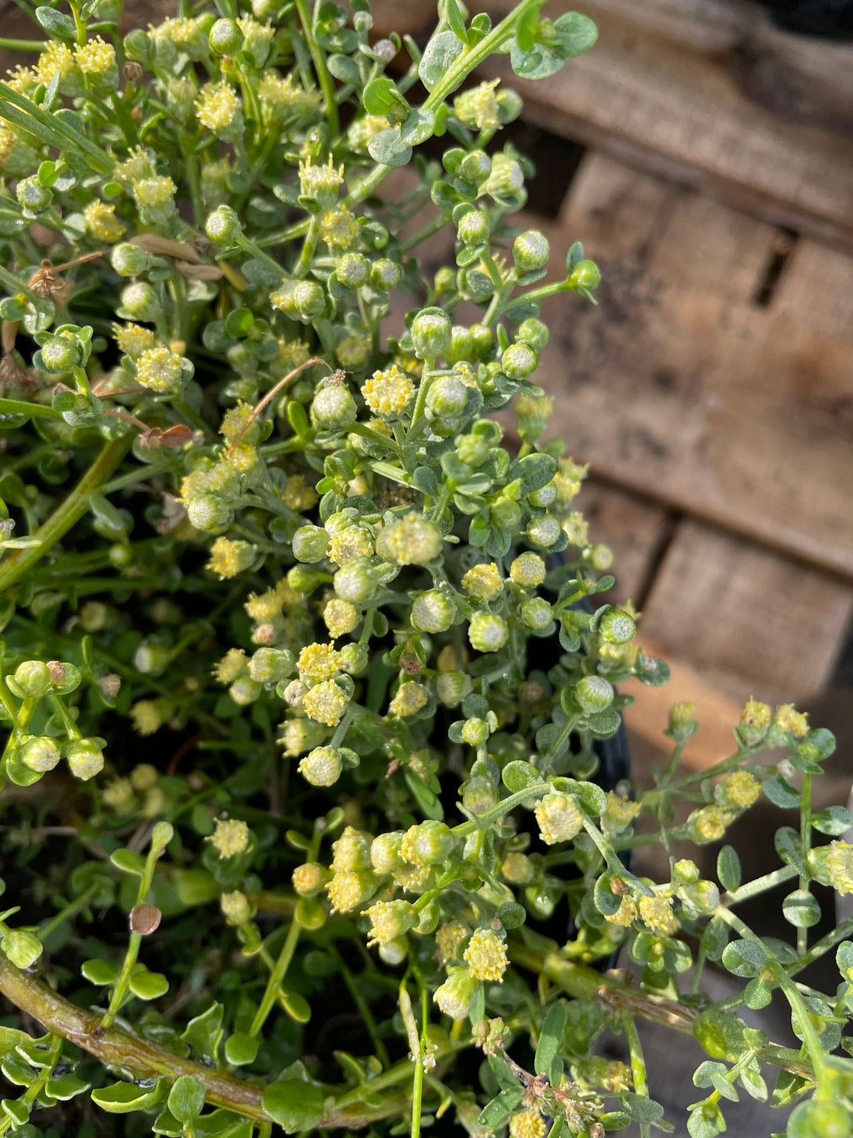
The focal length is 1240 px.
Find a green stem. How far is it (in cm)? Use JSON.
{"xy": [275, 979], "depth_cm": 22.3}
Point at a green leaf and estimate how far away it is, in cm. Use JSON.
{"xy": [127, 1097], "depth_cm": 20.2}
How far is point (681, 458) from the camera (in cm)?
32.3
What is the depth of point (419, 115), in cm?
19.3
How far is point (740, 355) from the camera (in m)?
0.32
